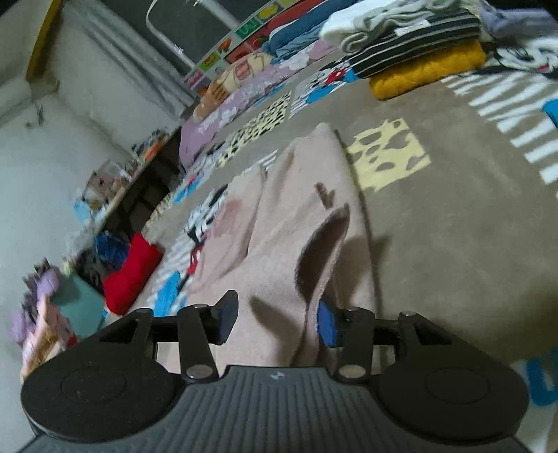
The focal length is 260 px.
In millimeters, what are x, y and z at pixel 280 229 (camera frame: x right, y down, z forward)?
(4, -5, 219)

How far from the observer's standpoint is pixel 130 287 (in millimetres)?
516

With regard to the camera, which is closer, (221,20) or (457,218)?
(457,218)

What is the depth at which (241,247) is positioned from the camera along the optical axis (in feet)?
0.949

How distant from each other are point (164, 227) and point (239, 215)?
1.594 feet

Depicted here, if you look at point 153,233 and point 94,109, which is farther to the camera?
point 94,109

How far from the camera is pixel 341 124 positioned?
1.173ft

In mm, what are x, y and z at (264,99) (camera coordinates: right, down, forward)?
(-48, -581, 1003)

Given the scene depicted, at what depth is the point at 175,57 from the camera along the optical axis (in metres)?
1.352

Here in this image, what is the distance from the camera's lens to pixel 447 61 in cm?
22.3

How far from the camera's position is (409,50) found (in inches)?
8.97

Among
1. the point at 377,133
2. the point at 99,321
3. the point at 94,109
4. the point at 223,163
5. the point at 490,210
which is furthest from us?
the point at 94,109

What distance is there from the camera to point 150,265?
1.770 ft

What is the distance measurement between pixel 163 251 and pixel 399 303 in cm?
56.2

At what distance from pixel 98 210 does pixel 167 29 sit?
4.324 ft

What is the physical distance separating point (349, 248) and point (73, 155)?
2.257 meters

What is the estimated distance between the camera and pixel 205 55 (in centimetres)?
133.2

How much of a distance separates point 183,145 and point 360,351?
1.611 m

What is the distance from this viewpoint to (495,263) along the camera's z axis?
11.3cm

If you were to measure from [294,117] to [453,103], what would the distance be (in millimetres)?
377

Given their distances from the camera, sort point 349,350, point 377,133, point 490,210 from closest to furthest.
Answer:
point 349,350
point 490,210
point 377,133

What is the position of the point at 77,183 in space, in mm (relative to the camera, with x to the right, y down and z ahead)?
(-1517, -393, 1530)
